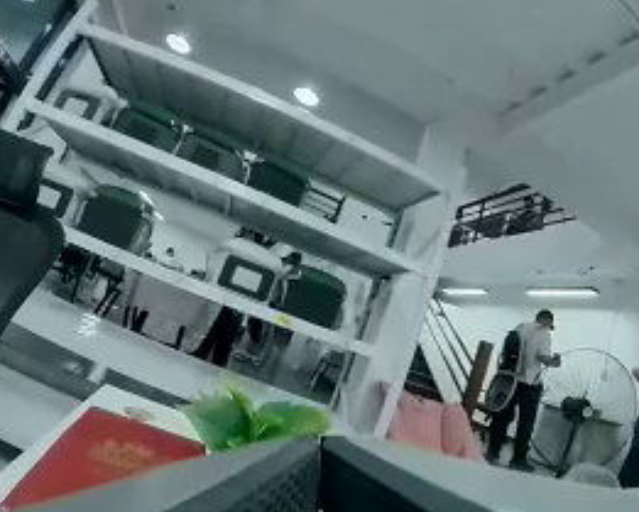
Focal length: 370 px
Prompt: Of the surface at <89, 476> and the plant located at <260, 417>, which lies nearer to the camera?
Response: surface at <89, 476>

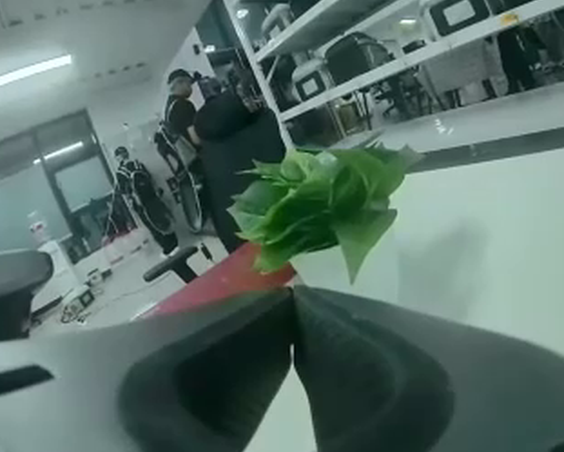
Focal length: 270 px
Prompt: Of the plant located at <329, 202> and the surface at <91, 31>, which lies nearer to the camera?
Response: plant located at <329, 202>

